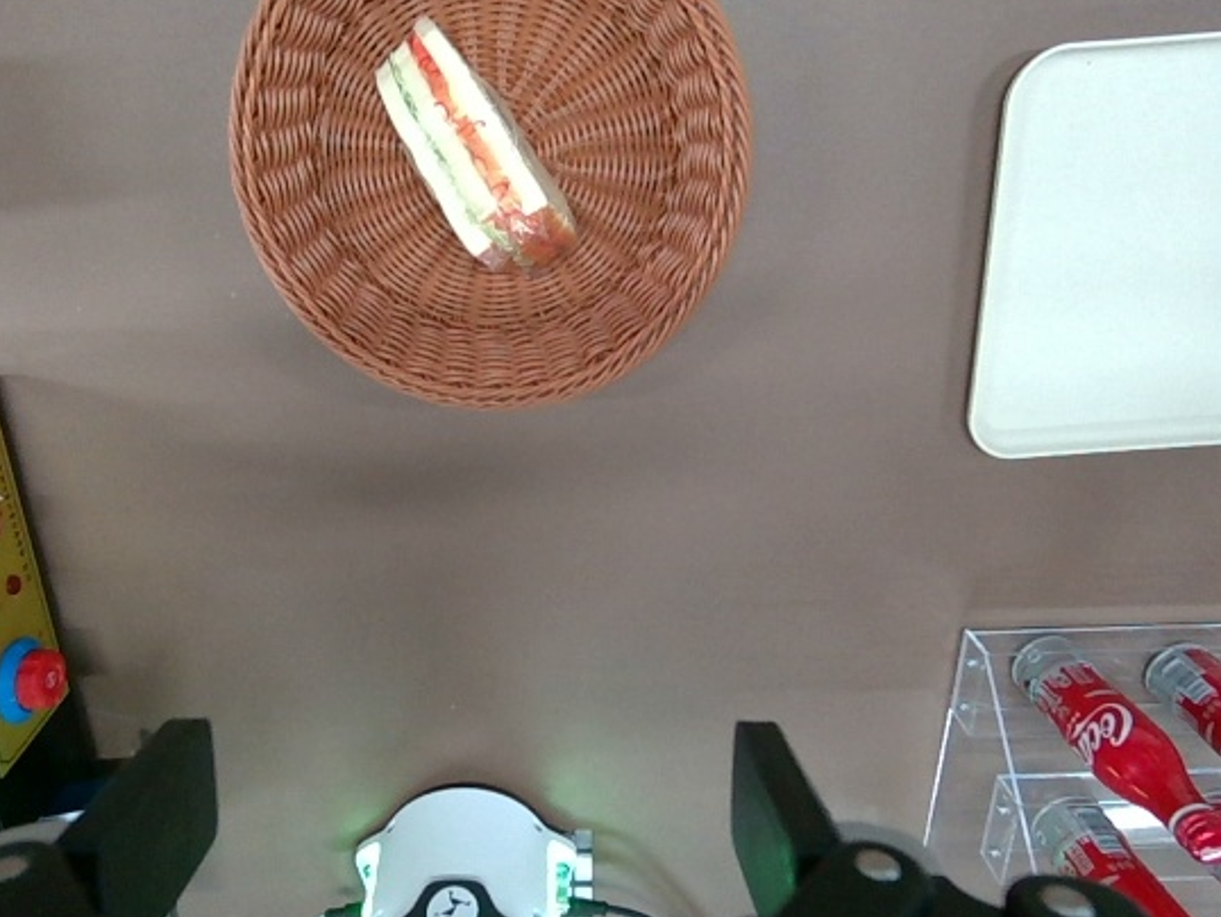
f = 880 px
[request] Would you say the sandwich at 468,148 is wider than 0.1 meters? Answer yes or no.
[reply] No.
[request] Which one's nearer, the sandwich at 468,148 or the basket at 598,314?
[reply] sandwich
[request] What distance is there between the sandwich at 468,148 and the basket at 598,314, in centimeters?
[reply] 15
